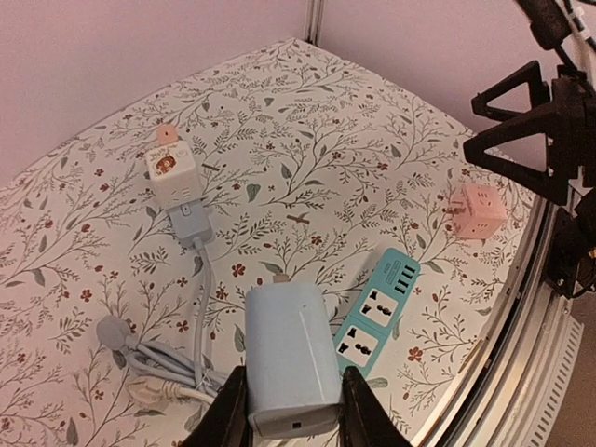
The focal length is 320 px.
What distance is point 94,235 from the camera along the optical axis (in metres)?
0.377

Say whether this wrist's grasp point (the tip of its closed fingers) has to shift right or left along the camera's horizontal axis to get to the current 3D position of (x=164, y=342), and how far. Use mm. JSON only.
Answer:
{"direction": "left", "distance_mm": 144}

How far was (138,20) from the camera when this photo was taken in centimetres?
44.8

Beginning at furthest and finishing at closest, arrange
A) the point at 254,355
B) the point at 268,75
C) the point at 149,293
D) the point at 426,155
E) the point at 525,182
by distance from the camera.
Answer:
the point at 268,75 > the point at 426,155 > the point at 149,293 > the point at 525,182 > the point at 254,355

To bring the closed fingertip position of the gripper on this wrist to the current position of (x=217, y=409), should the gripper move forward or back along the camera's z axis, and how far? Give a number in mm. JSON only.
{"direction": "back", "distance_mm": 25}

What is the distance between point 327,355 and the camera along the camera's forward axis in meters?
0.085

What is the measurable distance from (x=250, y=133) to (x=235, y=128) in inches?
1.19

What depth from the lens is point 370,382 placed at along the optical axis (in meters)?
0.300

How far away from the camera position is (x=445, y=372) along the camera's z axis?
307 mm

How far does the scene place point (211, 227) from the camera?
39.9cm

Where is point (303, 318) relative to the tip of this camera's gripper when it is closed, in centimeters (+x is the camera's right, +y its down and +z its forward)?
(0.2, -2.3, 0.0)

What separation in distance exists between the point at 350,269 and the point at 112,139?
1.497ft

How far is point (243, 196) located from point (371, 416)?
387 mm

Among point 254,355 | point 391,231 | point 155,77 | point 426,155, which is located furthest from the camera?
point 155,77

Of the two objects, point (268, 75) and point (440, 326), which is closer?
point (440, 326)

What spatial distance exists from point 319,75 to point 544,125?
57.3 centimetres

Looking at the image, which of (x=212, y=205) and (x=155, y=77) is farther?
(x=155, y=77)

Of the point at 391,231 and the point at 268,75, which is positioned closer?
the point at 391,231

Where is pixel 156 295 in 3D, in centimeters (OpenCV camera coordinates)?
(-16.2, 9.0, 33.9)

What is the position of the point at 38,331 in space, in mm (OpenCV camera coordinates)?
(-320, 141, 289)

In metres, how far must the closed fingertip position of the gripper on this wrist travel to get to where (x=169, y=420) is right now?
0.261

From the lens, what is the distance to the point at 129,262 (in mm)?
361

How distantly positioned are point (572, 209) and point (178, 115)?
2.614ft

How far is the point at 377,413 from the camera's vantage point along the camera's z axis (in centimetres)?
6.6

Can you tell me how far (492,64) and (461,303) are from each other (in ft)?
1.630

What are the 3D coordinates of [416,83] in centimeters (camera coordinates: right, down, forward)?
(29.2, -32.6, 68.2)

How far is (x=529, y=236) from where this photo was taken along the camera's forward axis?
44.8 centimetres
